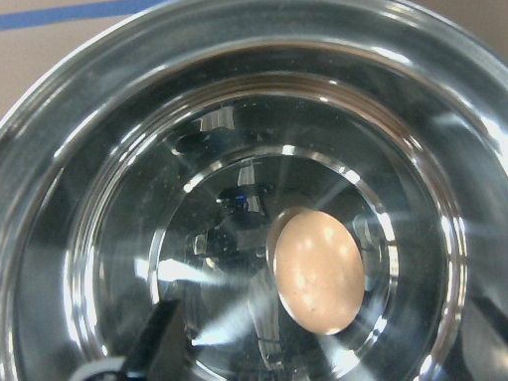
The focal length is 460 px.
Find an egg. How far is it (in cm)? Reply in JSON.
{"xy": [318, 271], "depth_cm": 23.0}
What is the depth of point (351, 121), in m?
0.234
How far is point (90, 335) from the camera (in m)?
0.206
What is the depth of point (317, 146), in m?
0.245
